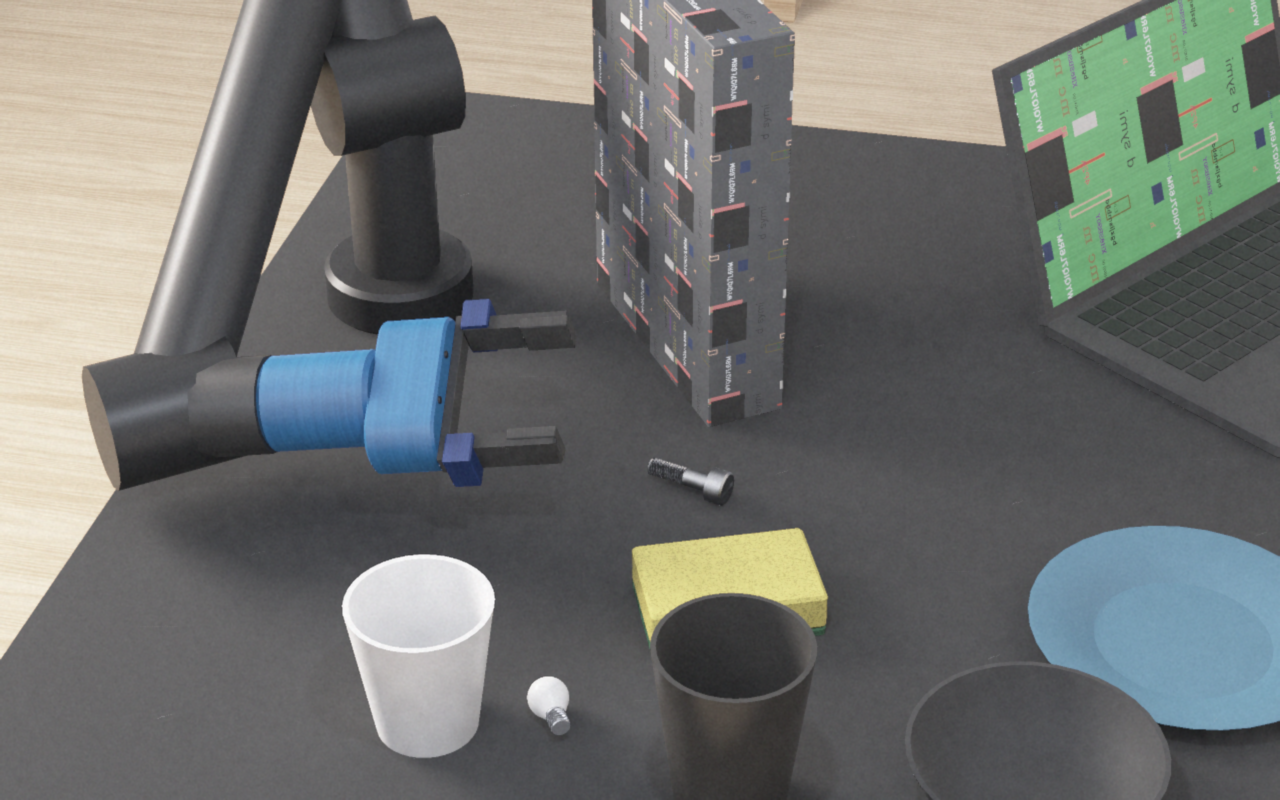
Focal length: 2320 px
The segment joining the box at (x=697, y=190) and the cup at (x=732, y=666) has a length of 36 centimetres.
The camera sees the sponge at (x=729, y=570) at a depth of 140 centimetres.
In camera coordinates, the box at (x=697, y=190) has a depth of 149 centimetres.
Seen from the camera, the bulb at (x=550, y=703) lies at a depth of 132 centimetres.
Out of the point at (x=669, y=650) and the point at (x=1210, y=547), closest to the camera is the point at (x=669, y=650).
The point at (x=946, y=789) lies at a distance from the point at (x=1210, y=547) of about 28 centimetres.
